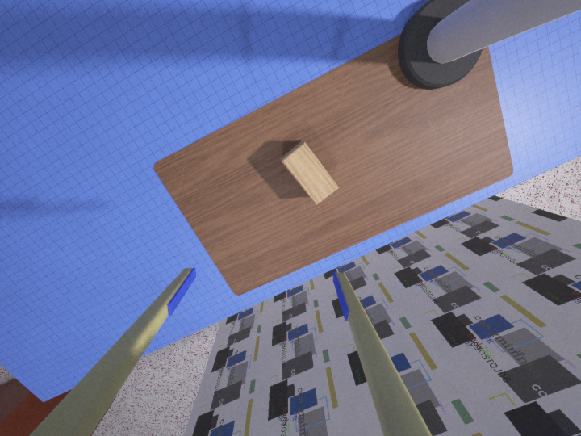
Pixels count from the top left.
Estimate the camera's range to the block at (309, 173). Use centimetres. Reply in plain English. The block at (309, 173) sits about 30.2 centimeters away.
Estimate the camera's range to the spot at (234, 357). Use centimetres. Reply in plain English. The spot at (234, 357) sits about 88.7 centimeters away.
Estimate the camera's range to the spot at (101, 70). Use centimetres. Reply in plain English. The spot at (101, 70) sits about 30.6 centimeters away.
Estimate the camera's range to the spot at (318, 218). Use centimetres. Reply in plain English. The spot at (318, 218) sits about 36.9 centimeters away.
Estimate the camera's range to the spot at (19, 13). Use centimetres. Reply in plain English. The spot at (19, 13) sits about 28.7 centimeters away.
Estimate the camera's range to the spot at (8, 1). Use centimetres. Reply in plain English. The spot at (8, 1) sits about 28.3 centimeters away.
